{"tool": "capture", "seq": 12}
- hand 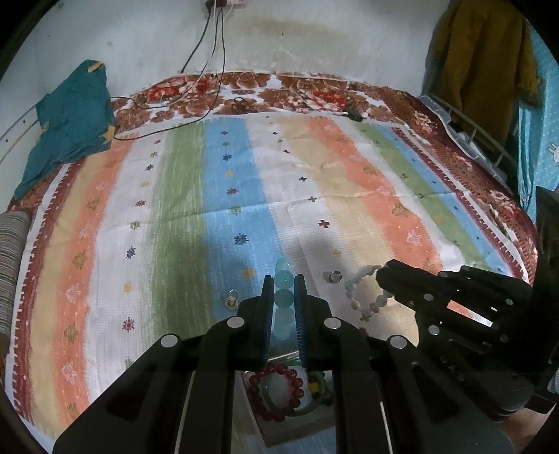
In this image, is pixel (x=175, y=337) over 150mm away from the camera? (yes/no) No.
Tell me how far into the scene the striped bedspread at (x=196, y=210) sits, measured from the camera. 359mm.
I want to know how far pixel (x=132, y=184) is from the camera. 376mm.
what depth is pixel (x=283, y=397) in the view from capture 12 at 192mm.
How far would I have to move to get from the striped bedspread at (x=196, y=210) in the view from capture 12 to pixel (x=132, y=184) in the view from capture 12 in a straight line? 184mm.
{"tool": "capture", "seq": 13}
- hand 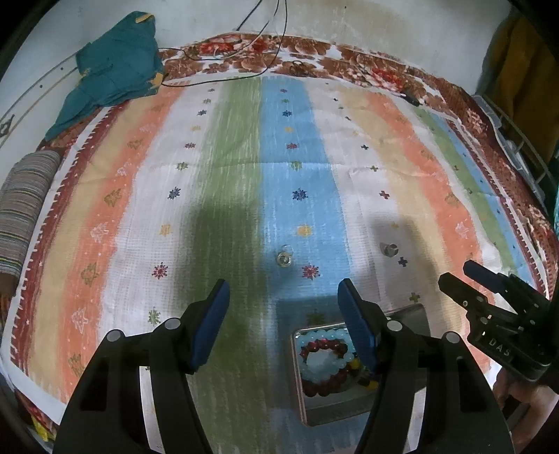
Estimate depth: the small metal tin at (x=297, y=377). 145mm.
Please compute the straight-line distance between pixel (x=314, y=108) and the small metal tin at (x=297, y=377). 511mm.
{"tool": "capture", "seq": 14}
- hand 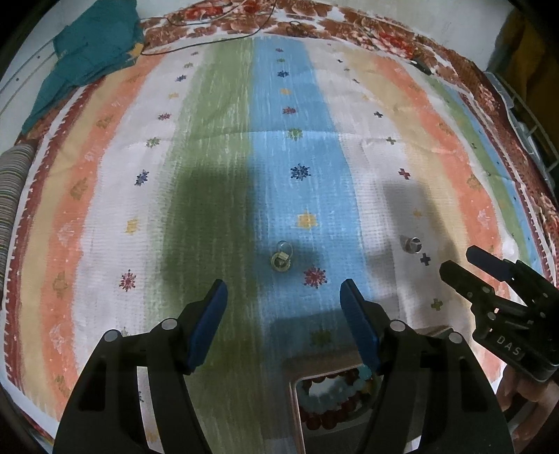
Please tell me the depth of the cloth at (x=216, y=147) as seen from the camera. 237mm.
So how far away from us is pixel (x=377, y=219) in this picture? 224mm.
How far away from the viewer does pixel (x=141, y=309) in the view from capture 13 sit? 201mm.
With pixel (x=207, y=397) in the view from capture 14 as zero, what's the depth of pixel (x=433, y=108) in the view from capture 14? 210mm.
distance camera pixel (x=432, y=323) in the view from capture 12 91mm.
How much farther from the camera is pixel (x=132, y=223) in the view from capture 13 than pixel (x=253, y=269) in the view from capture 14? 64mm.
